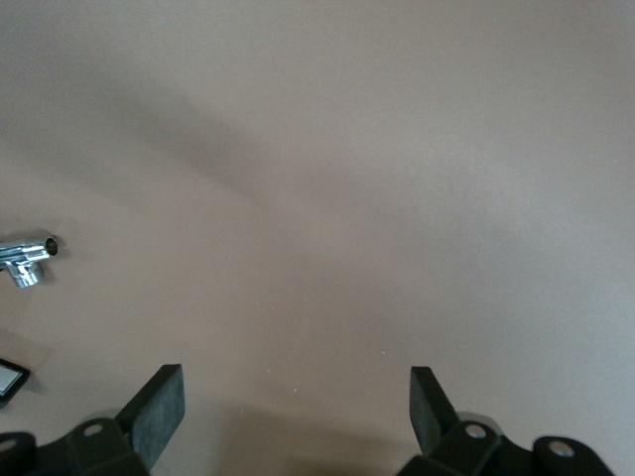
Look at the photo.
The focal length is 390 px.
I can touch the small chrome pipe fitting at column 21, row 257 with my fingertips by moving 222 mm to the left, 39 mm up and 135 mm forward.
